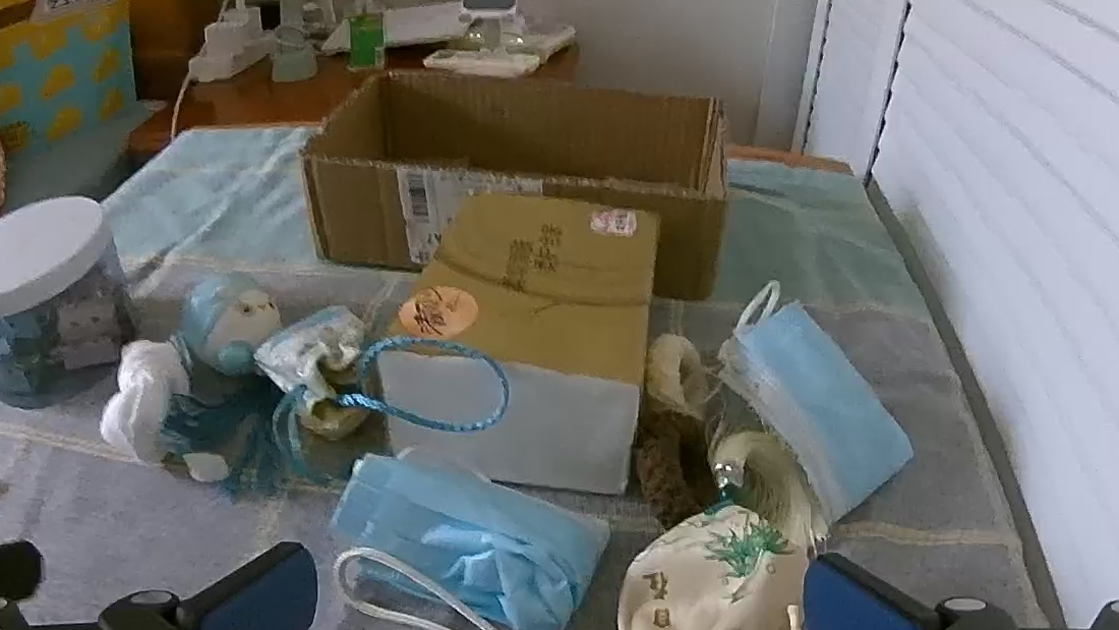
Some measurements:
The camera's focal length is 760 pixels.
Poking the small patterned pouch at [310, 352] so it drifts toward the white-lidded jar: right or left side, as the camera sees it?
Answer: right
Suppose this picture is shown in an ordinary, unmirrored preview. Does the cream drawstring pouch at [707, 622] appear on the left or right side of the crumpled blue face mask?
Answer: right
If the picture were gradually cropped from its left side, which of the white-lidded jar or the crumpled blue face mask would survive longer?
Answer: the crumpled blue face mask
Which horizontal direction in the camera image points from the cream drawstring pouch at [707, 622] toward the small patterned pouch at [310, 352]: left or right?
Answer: left
